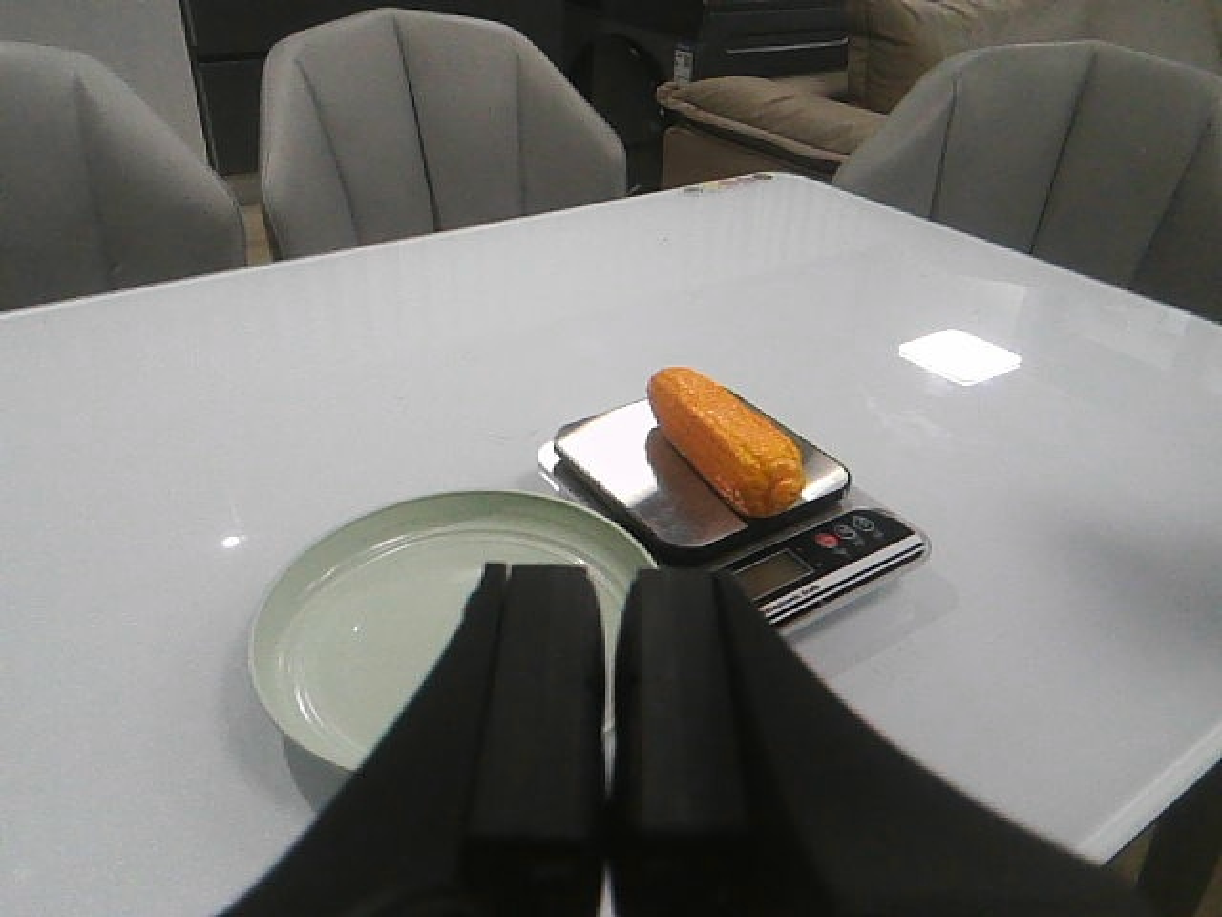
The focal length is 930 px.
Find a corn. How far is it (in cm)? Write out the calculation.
Location: (732, 444)
Edge pixels: (695, 467), (753, 409)
Size in pixels = √((753 − 695)² + (467 − 409)²) = 82 px
Real size ≈ 4.6 cm
Distance = focal length × real size / size in pixels = 930 × 4.6 / 82 = 52.2 cm
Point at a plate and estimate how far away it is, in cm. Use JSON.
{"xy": [358, 619], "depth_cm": 46.8}
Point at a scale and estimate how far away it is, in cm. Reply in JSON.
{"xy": [816, 554], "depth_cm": 50.2}
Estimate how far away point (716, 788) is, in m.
0.080
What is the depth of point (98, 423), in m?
0.641
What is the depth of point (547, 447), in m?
0.576
